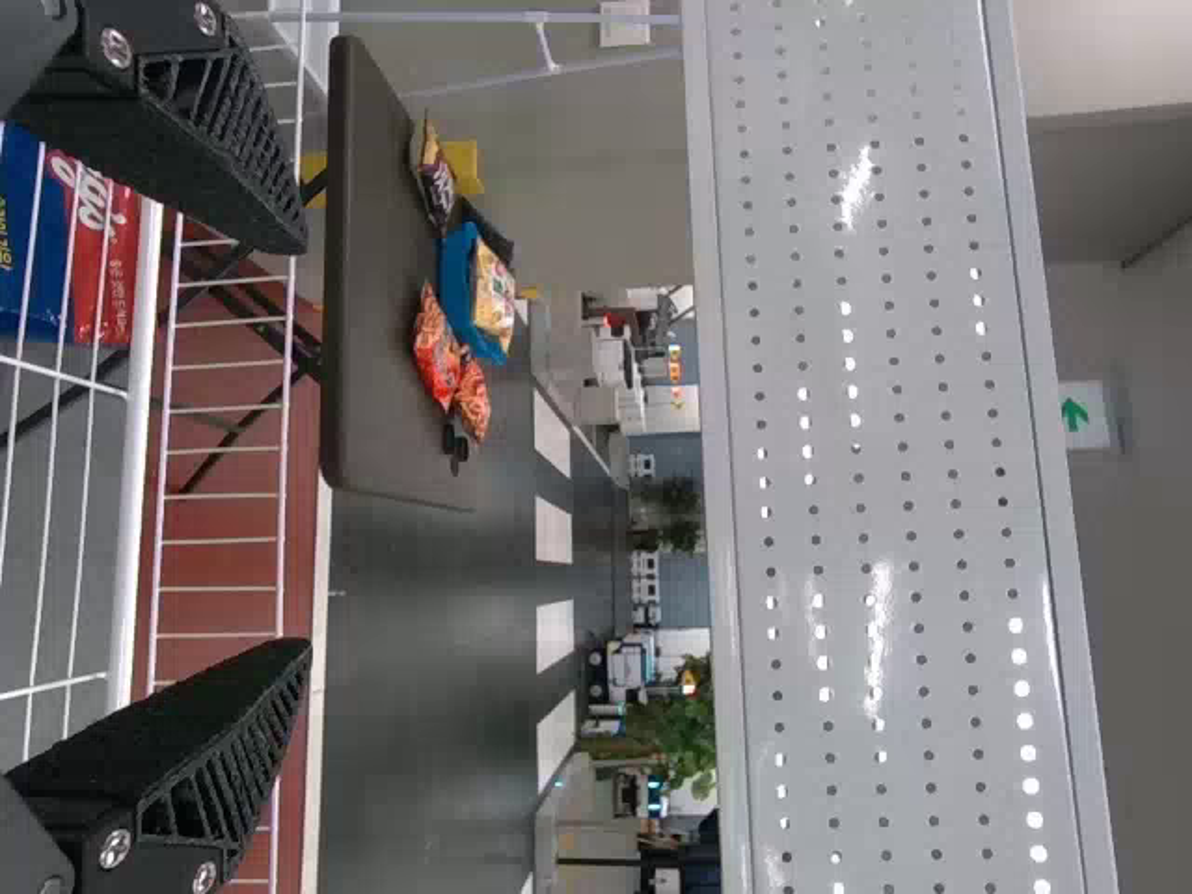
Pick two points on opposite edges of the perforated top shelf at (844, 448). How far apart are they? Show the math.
True size ≈ 18.7 cm
Edges: (705, 456), (1061, 438)
Apparent size = √((1061 - 705)² + (456 - 438)²) = 356 px
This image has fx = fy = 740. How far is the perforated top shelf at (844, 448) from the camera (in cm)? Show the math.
Distance = focal length · true size / apparent size = 740 · 18.7 / 356 = 38.9 cm
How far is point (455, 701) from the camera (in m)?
3.993
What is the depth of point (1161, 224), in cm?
198.7
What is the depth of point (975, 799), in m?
0.352
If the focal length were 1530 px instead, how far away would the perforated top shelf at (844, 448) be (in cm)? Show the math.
Distance = focal length · true size / apparent size = 1530 · 18.7 / 356 = 80.4 cm
